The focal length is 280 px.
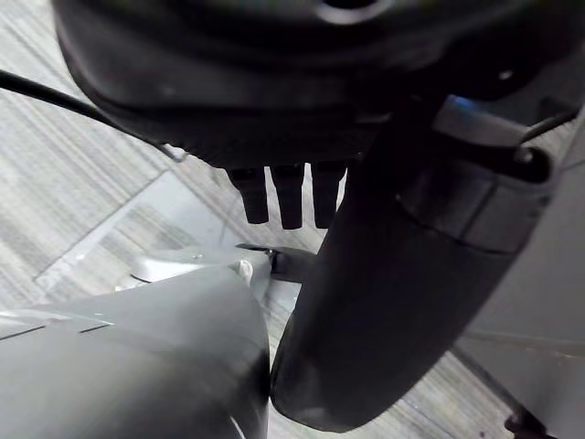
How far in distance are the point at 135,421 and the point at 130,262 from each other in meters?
0.58

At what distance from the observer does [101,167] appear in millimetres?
573

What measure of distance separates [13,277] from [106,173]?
260 millimetres

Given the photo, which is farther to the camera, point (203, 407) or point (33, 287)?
point (33, 287)

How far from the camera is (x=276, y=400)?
91 mm

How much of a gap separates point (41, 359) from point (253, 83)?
85mm

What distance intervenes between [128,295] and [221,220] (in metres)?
0.49

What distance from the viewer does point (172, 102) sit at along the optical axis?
0.176 feet

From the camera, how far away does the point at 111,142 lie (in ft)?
1.92

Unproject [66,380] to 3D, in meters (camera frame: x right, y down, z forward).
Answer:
(-0.057, 0.036, 0.065)

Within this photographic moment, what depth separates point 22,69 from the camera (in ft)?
1.86

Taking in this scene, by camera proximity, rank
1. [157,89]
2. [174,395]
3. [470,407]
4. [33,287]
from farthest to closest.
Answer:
[470,407] → [33,287] → [174,395] → [157,89]

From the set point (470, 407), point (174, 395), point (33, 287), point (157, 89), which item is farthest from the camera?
point (470, 407)

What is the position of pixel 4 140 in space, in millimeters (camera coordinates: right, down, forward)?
(-607, -179, 549)

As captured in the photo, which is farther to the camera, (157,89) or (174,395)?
(174,395)

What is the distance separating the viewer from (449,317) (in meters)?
0.05

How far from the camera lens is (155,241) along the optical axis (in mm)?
573

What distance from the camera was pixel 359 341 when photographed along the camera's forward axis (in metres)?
0.06

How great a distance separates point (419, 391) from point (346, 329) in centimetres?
73.2

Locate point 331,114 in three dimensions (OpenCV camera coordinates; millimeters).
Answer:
(5, -23, 55)

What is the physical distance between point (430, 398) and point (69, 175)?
929 millimetres

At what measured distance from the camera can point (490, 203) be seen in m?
0.04

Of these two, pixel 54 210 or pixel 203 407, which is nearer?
pixel 203 407
